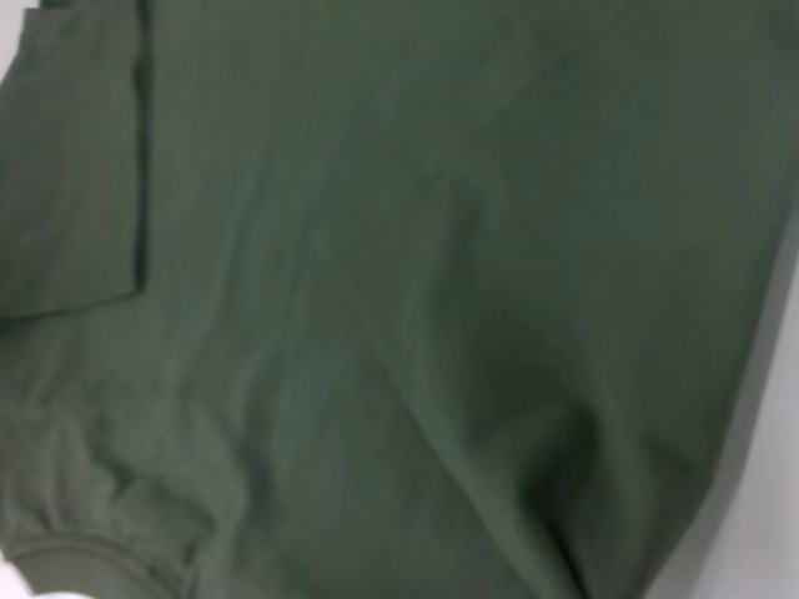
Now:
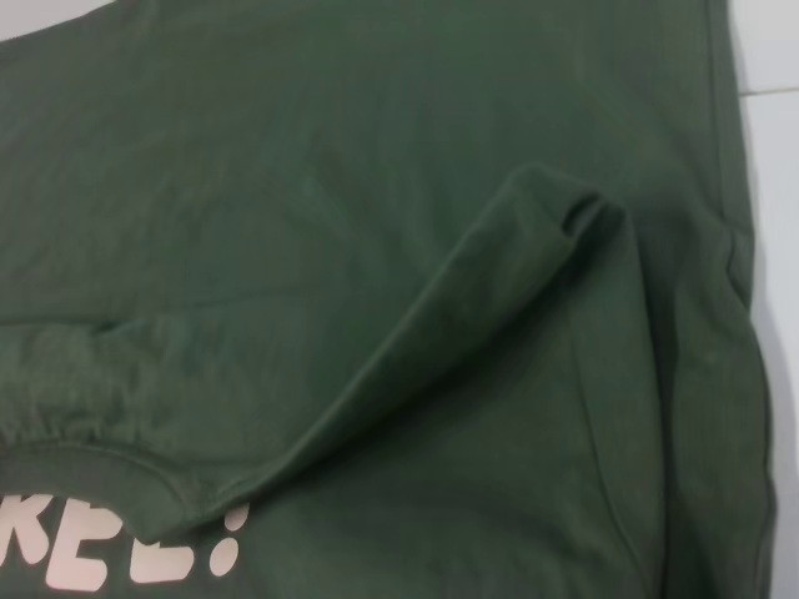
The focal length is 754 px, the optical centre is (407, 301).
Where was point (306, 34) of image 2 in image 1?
out of view
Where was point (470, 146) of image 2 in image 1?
out of view
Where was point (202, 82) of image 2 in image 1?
out of view
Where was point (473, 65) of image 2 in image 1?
out of view
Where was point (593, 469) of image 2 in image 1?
out of view
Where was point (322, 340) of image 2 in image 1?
out of view
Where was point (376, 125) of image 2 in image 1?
out of view
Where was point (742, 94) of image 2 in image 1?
out of view
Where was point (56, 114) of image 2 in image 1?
out of view
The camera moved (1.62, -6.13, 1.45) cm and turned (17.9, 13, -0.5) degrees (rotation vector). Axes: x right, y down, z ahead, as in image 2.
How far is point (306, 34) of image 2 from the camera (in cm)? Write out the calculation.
Same point in image 1: out of view, so can't triangulate
Estimated depth ≈ 42.0 cm
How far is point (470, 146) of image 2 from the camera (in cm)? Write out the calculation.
Same point in image 1: out of view, so can't triangulate
Estimated depth ≈ 32.8 cm
